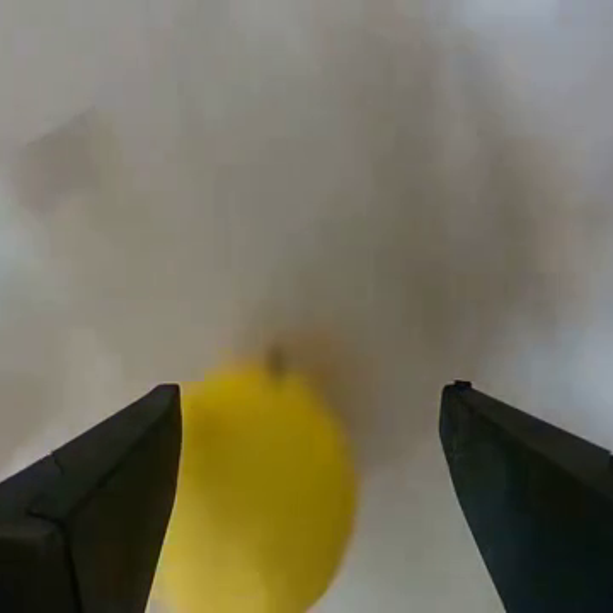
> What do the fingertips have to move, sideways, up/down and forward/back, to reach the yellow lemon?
0.4 in to the left / 1.3 in down / 0.2 in forward
